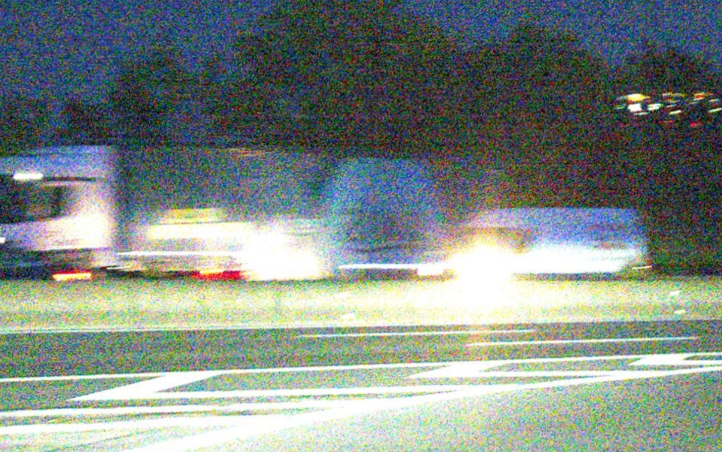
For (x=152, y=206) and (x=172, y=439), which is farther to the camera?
(x=152, y=206)

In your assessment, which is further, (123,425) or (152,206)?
(152,206)

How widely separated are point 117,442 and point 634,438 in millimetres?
4503

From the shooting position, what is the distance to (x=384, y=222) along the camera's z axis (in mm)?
66310

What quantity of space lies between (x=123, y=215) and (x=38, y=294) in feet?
57.2

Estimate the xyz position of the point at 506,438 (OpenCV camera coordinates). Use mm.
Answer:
(1109, 1610, 19698)

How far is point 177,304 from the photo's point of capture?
1760 inches

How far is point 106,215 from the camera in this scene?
59722 mm

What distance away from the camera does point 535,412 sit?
75.1 ft

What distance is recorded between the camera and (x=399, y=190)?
6675 centimetres

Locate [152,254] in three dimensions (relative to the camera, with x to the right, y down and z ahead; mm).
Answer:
(-4143, 552, 51482)

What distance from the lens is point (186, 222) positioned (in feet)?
202

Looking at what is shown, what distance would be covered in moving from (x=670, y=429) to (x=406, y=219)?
45.5m

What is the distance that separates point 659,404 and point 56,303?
20.1 metres

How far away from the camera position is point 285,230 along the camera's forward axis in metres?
63.8

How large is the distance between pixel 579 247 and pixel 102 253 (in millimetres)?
17938

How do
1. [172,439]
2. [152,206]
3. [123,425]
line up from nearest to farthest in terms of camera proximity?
[172,439], [123,425], [152,206]

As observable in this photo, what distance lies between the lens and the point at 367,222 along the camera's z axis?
6591 centimetres

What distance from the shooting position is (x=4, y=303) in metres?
42.0

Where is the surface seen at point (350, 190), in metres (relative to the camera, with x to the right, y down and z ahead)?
(-0.27, -0.88, 65.48)

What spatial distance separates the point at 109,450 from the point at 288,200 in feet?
152

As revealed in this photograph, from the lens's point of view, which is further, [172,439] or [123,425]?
[123,425]

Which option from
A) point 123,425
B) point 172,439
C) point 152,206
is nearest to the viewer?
point 172,439
